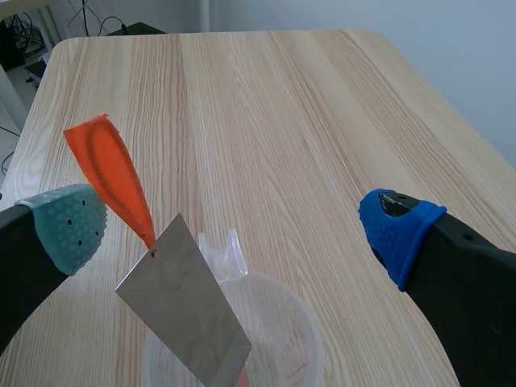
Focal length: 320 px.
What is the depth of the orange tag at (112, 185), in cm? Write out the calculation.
Physical size ≈ 1.3 cm
Edge pixels: (98, 193), (136, 173)
Size in pixels = √((136 - 98)² + (193 - 173)²) = 43 px
Depth = focal length × physical size / size in pixels = 320 × 1.3 / 43 = 9.7 cm
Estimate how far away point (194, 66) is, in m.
0.507
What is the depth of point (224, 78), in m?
0.489
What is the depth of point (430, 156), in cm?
40.1
